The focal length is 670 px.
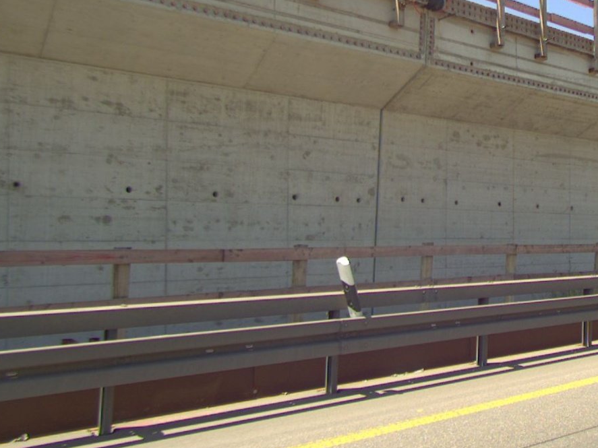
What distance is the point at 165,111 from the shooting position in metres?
9.11

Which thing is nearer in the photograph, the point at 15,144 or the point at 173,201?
the point at 15,144

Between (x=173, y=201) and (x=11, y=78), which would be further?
(x=173, y=201)

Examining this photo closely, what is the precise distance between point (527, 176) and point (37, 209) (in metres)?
8.50

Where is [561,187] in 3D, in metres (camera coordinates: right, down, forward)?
(5.38, -0.72, 13.06)

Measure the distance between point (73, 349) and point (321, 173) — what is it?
13.3ft

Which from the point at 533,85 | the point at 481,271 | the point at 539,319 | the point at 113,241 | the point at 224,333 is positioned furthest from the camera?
the point at 481,271

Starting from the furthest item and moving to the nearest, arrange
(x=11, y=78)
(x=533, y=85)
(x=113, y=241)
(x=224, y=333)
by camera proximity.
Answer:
(x=533, y=85) > (x=224, y=333) > (x=113, y=241) > (x=11, y=78)

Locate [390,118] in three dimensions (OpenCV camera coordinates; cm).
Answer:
(150, -166, 1088)

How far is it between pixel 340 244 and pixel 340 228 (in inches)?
9.6

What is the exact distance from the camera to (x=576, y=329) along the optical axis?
911cm

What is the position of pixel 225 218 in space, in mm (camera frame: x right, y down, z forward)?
(-958, -71, 9500)

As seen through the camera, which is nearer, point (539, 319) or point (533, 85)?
point (539, 319)

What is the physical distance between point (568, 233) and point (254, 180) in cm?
710

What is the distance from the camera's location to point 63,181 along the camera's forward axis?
8.55m

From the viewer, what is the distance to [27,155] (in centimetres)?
835

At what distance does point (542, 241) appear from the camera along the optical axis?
12.8m

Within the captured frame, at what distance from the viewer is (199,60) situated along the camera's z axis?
8.99 m

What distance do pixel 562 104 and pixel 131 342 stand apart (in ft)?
27.5

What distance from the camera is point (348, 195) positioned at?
1050cm

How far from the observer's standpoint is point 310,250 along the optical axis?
333 inches

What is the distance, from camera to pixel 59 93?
8.51 metres

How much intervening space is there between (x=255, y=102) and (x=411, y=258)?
11.8 feet
